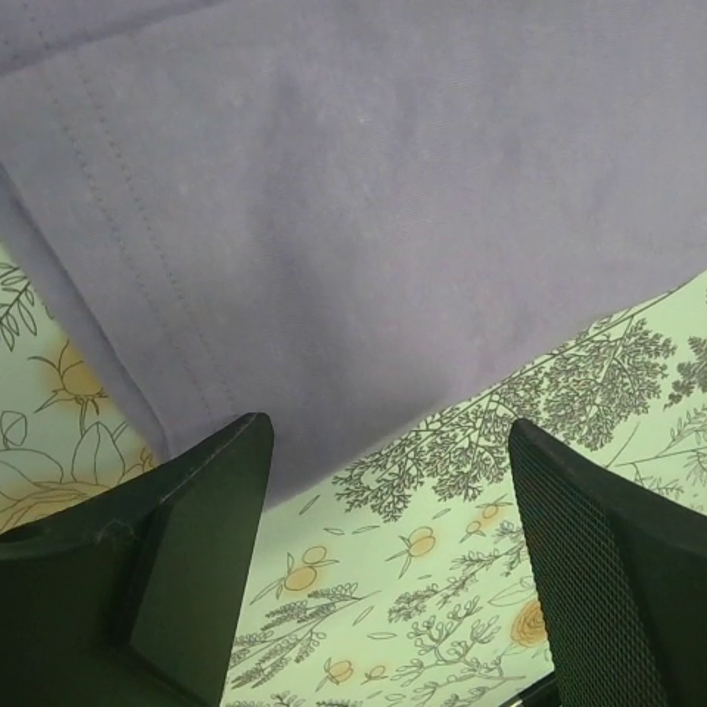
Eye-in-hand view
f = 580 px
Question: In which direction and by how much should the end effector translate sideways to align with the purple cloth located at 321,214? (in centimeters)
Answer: left by 1.6 centimeters

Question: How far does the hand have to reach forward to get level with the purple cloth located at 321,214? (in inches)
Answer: about 1.6 inches

